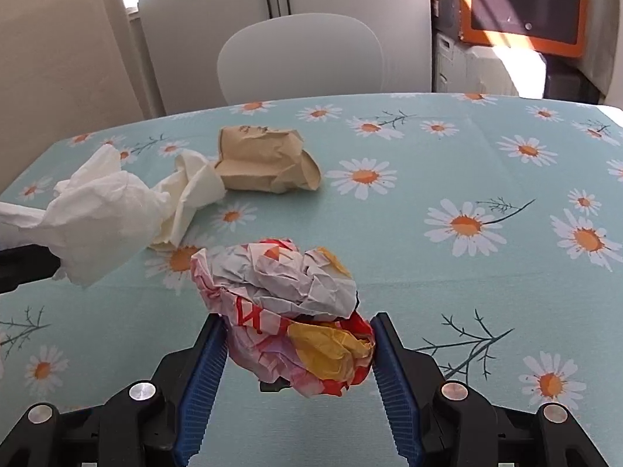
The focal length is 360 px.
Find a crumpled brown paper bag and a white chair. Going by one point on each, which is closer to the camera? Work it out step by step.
Crumpled brown paper bag: at (268, 162), depth ≈ 27.9 cm
White chair: at (300, 57), depth ≈ 77.6 cm
Depths: 27.9 < 77.6
Closer to the camera: crumpled brown paper bag
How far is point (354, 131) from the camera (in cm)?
37.1
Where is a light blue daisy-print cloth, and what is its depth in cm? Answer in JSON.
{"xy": [505, 195], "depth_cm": 25.8}
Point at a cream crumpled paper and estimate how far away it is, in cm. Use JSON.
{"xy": [189, 195], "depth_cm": 25.4}
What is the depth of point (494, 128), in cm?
34.7
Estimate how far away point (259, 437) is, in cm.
15.1
